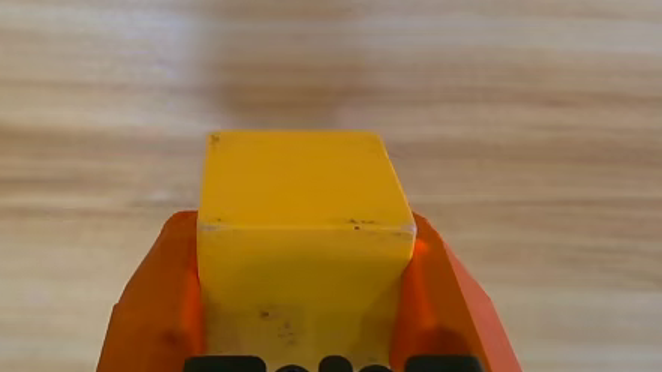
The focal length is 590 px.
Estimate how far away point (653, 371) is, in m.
0.250
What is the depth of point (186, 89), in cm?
17.8
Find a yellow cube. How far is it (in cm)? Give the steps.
Position in the image: (306, 227)
Edge pixels: (198, 251), (412, 251)
Size in pixels = 412 − 198 = 214 px
Actual size ≈ 4.1 cm
Distance from the camera = focal length × actual size / size in pixels = 590 × 4.1 / 214 = 11.3 cm
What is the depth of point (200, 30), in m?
0.169
